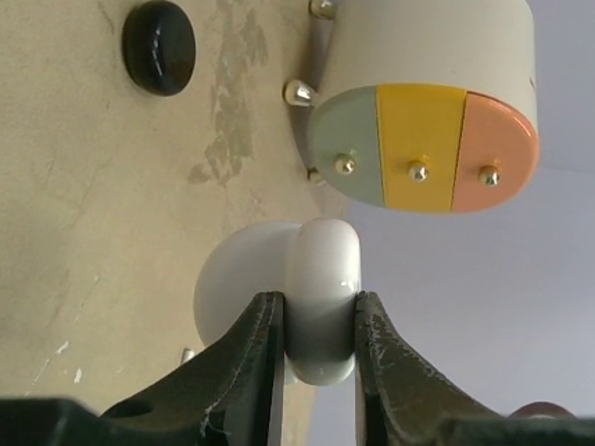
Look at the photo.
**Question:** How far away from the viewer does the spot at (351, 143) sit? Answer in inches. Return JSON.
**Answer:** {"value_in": 22}

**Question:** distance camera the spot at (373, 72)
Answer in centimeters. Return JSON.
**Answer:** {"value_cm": 49}

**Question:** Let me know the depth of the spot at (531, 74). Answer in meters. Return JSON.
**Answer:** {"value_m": 0.52}

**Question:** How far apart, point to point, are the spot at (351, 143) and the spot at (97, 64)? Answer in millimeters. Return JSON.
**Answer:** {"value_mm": 326}

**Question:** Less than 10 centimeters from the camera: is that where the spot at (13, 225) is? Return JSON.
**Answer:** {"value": false}

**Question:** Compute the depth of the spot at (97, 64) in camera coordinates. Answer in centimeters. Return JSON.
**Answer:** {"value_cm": 26}

